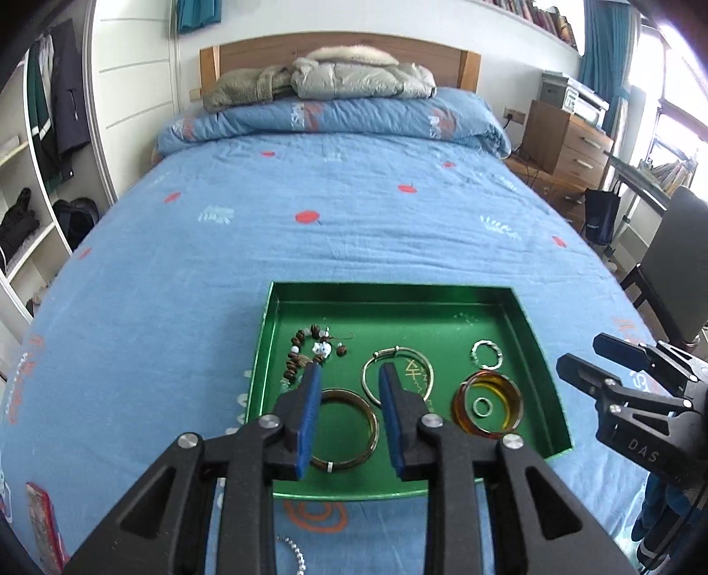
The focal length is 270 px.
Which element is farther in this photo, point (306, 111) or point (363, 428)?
point (306, 111)

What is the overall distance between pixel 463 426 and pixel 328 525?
14.6 cm

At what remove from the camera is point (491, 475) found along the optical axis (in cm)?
6.3

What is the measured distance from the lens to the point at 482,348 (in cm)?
28.3

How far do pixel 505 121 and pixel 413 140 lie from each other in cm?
99.3

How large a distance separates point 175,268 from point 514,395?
0.473 m

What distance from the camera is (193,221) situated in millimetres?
443

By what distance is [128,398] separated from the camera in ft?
0.690

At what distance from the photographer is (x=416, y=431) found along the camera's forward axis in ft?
0.251

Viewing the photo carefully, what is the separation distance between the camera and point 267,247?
390 millimetres

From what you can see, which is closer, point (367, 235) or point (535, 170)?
point (367, 235)

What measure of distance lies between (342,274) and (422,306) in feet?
0.369

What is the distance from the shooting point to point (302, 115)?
852 mm

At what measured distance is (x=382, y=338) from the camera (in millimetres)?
288

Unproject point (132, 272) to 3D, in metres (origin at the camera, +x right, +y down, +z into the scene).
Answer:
(-0.363, -0.043, 0.345)

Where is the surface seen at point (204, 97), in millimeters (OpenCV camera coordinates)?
(-591, -812, 757)

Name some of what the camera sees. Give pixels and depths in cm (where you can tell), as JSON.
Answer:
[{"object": "silver chain", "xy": [301, 563]}, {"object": "wooden nightstand", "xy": [567, 142]}, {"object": "red box", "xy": [42, 527]}, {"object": "beaded bracelet", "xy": [305, 347]}, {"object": "twisted silver ring", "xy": [487, 354]}, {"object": "green tray", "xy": [398, 295], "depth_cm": 31.2}]

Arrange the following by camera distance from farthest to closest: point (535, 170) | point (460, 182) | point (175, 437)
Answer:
point (535, 170) → point (460, 182) → point (175, 437)
